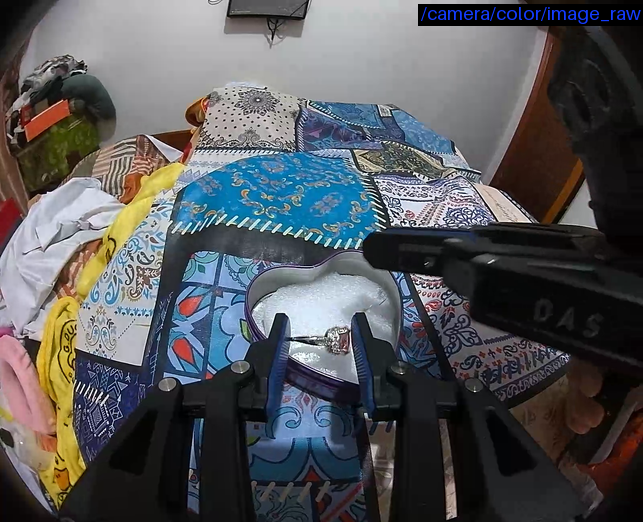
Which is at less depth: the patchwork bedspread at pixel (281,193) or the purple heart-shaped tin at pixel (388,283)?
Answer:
purple heart-shaped tin
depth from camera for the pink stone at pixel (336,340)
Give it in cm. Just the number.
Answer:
13.7
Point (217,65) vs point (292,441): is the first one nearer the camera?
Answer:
no
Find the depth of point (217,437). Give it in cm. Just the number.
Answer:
4.8
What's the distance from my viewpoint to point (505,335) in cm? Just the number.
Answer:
13.9
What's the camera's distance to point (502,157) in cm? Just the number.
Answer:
165.9
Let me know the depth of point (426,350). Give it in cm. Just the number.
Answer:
15.8
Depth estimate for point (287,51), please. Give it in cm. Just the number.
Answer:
97.2
